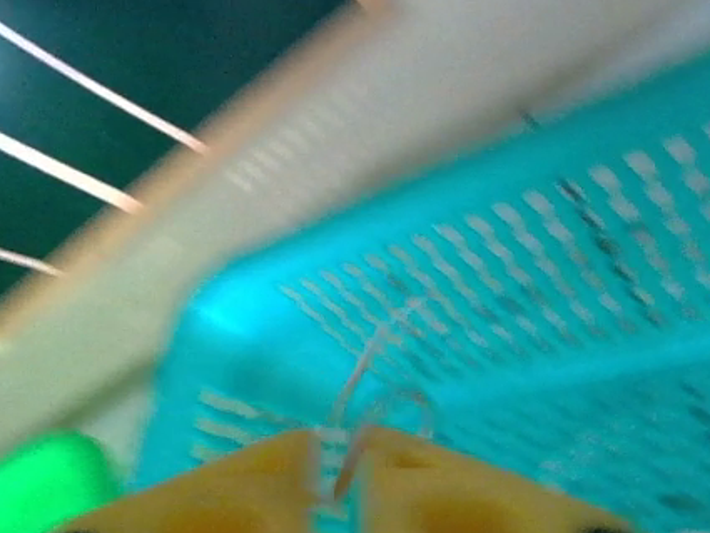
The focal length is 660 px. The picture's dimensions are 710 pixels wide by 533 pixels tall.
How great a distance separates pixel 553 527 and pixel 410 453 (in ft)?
0.069

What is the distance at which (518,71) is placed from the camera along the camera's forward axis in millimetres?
324

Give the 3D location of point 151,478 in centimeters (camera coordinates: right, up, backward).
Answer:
(-7.5, -7.7, -24.2)

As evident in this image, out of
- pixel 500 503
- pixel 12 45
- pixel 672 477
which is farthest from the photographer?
pixel 12 45

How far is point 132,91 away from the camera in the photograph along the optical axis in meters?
0.300

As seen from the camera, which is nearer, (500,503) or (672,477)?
(500,503)

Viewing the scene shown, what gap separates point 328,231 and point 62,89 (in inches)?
6.11

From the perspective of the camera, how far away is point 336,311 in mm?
263

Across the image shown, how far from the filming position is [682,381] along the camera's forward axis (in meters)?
0.236

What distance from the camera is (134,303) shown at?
0.406m

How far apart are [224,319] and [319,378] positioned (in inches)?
2.02

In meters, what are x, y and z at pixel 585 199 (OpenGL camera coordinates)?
(0.069, 0.020, -0.201)

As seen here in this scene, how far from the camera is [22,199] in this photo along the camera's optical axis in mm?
336

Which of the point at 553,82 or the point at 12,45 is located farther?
the point at 553,82

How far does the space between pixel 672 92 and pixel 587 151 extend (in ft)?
0.087

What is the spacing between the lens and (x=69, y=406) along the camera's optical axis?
0.481 meters

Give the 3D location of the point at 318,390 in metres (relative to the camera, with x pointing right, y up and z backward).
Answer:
(-0.016, -0.053, -0.288)

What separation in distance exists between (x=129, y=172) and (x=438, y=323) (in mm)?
182

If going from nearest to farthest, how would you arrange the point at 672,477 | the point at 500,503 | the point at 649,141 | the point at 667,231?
the point at 500,503, the point at 649,141, the point at 667,231, the point at 672,477

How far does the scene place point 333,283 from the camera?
25.1cm

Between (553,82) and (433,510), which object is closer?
(433,510)

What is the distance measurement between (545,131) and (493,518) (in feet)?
0.462

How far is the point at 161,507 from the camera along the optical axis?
7.0 centimetres
